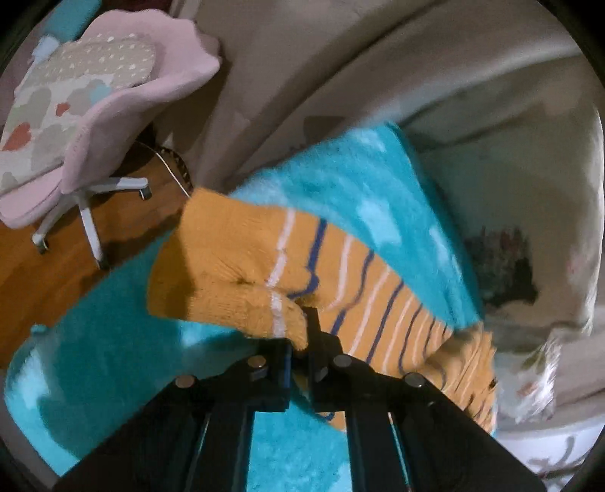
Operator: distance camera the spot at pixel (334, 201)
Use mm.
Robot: 142 millimetres or so.
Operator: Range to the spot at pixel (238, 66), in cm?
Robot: It's about 33.9 centimetres away.
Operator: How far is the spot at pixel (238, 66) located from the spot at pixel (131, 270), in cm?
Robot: Somewhere around 45.9 centimetres.
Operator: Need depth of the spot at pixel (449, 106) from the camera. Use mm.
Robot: It's 244 millimetres away.
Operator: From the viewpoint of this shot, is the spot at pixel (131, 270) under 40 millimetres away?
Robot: no
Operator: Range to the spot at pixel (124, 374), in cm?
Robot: It's about 6.8 centimetres away.
